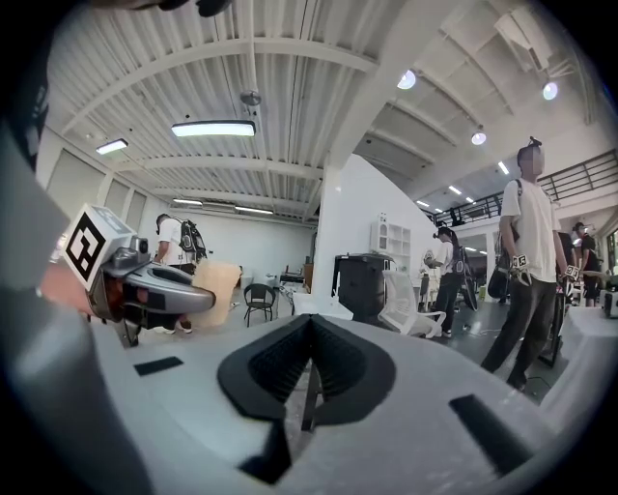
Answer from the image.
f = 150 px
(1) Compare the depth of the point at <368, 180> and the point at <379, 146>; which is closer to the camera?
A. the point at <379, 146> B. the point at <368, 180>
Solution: B. the point at <368, 180>
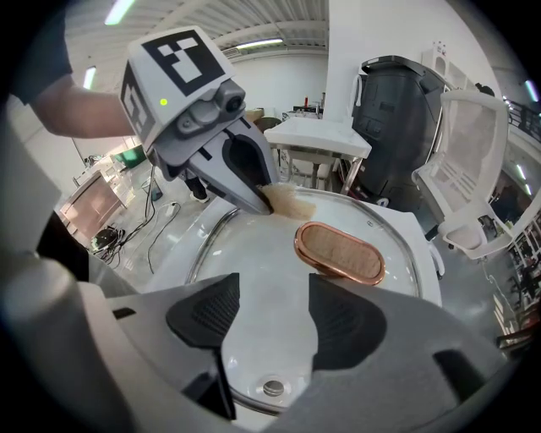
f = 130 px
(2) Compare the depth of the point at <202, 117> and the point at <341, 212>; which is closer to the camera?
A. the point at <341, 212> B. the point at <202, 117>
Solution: B. the point at <202, 117>
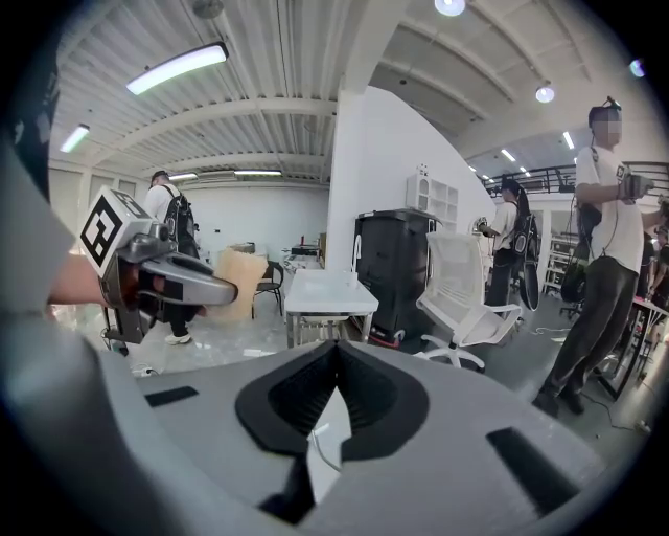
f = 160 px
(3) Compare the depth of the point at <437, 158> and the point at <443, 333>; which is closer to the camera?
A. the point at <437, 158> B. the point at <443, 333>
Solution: B. the point at <443, 333>
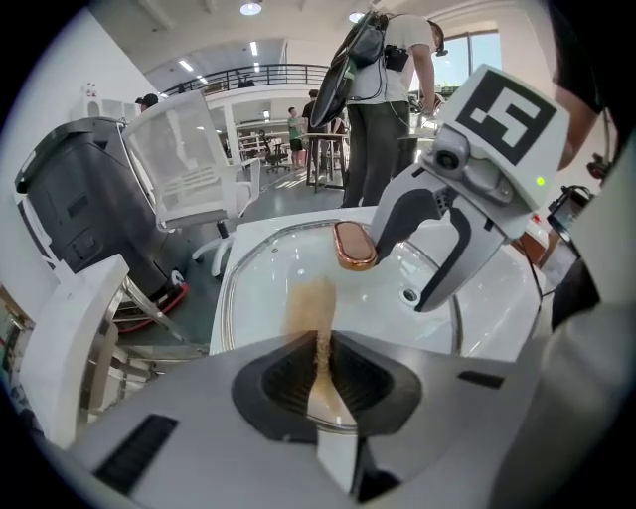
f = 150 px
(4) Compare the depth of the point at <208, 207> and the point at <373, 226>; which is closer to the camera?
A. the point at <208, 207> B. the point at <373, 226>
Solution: B. the point at <373, 226>
